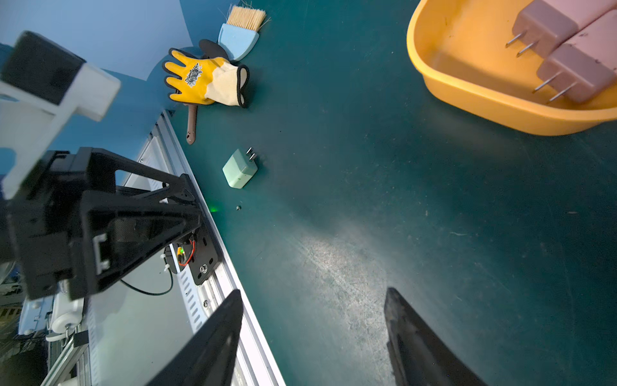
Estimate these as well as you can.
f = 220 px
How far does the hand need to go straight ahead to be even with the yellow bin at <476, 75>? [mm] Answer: 176 mm
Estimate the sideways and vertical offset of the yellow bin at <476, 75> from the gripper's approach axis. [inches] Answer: right: 6.3 in; up: 3.2 in
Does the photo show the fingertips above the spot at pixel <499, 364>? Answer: yes
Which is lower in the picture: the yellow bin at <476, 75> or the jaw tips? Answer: the jaw tips
